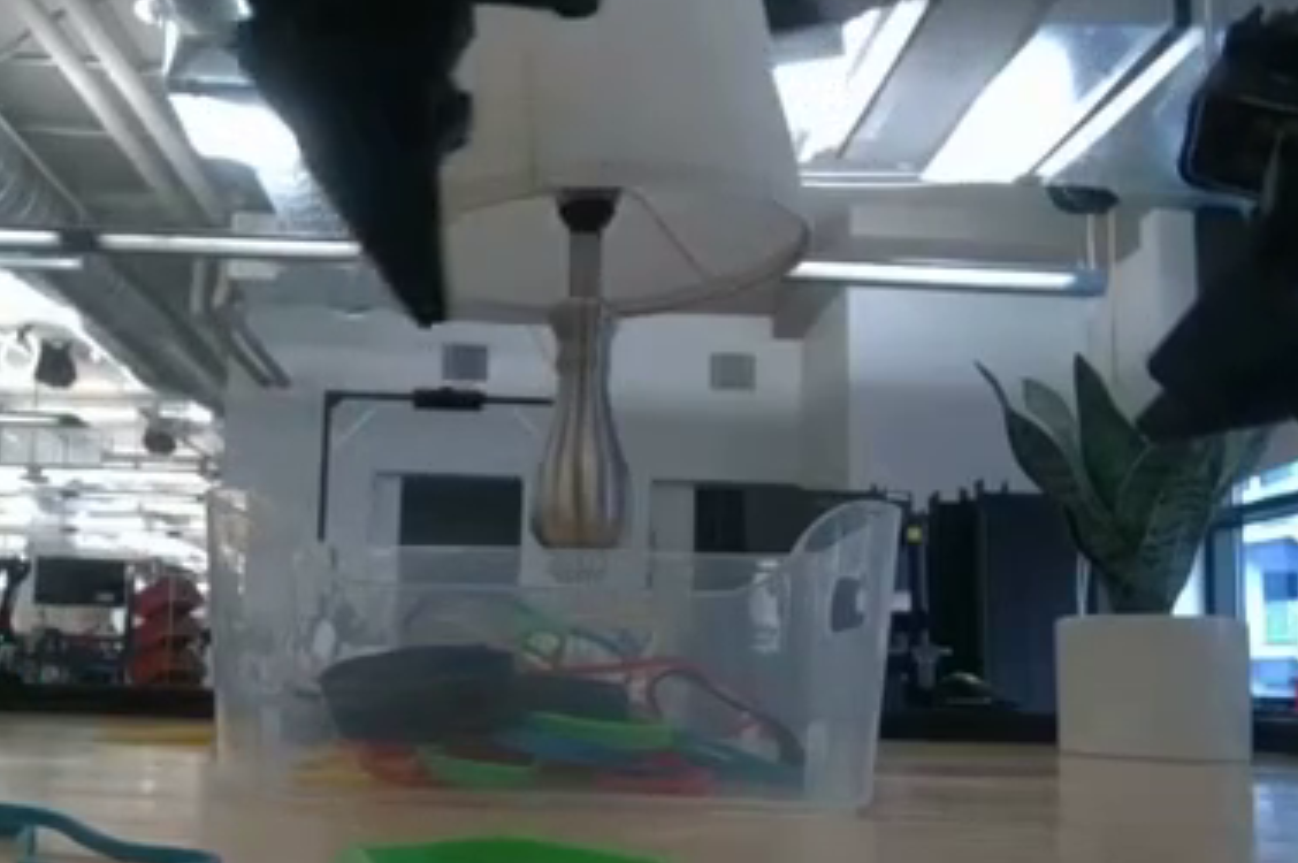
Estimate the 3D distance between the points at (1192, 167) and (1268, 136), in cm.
3.2
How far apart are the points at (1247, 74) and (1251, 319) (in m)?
0.098
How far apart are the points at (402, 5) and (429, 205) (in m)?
0.051
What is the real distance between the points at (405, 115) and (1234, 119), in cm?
28.1
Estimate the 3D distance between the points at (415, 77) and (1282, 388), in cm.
29.0
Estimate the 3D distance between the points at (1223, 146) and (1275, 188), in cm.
7.1
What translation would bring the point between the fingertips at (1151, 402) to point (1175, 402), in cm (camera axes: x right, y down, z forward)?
1.5, -0.2, 1.3
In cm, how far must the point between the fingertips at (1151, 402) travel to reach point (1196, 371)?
2.3
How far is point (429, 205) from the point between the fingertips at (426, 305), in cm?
3.1
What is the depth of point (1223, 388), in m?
0.369
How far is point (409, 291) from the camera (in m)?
0.322
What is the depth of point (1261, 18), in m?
0.353
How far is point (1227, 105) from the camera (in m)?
0.377
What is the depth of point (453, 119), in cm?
35.4
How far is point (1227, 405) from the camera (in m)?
0.366
